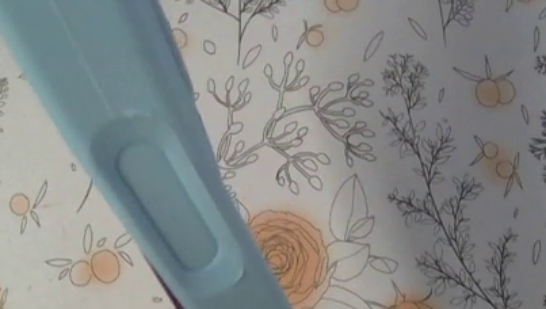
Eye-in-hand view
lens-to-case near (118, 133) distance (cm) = 5.7
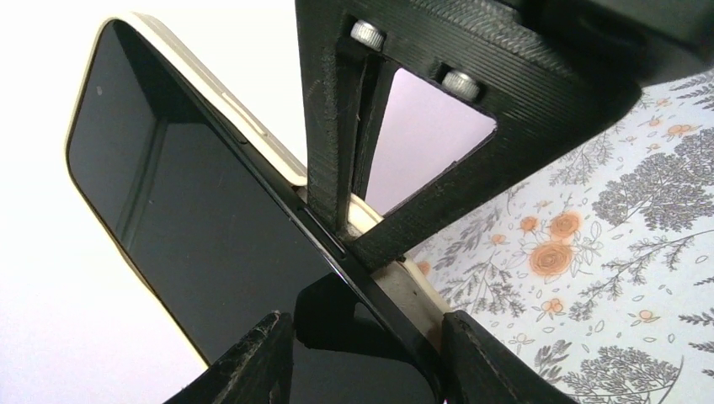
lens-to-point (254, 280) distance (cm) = 10.8
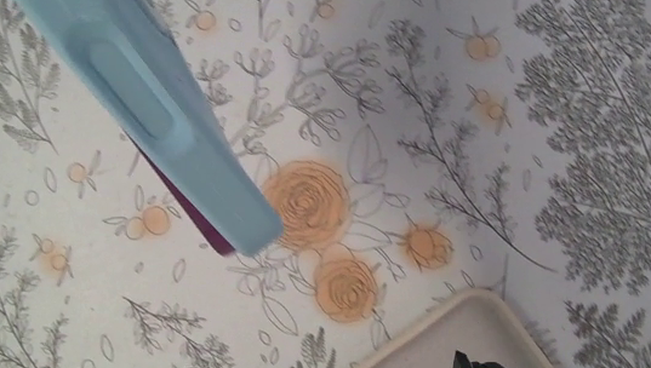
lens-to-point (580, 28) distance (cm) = 23.5
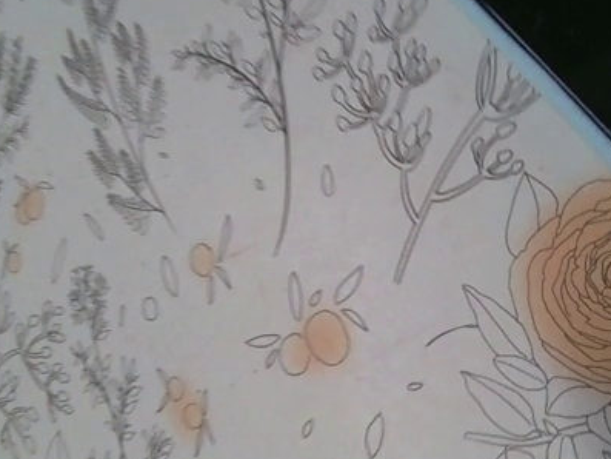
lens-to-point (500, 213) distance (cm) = 12.7
